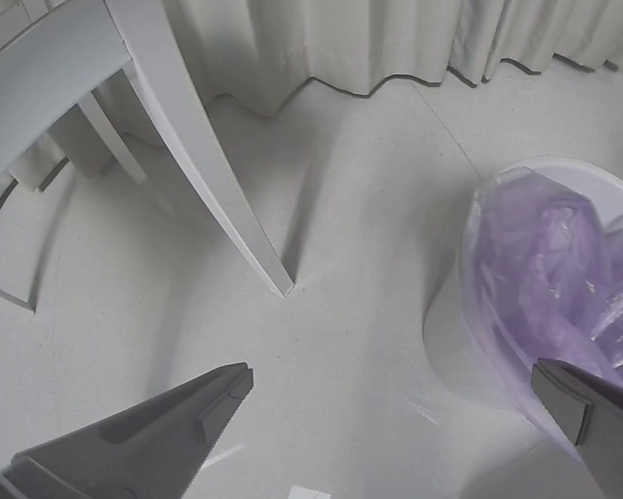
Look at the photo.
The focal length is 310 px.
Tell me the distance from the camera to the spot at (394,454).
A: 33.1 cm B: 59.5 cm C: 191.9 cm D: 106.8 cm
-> A
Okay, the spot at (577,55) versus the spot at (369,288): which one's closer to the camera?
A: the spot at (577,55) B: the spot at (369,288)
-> B
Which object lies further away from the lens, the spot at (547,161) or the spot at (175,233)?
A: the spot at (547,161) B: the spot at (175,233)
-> B
